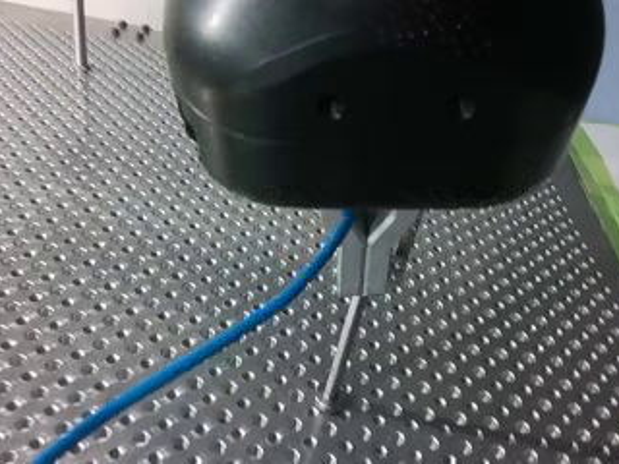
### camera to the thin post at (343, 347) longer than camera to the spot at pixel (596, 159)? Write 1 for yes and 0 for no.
0

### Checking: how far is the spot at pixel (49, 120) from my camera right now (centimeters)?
Depth: 55.3 cm.

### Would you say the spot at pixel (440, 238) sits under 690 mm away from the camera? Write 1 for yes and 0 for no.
1

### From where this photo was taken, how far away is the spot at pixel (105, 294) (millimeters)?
About 388 mm from the camera.

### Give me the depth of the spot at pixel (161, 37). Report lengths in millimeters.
Estimated at 760 mm.

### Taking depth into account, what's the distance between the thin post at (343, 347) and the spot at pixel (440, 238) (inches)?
About 8.6 in, straight-line.

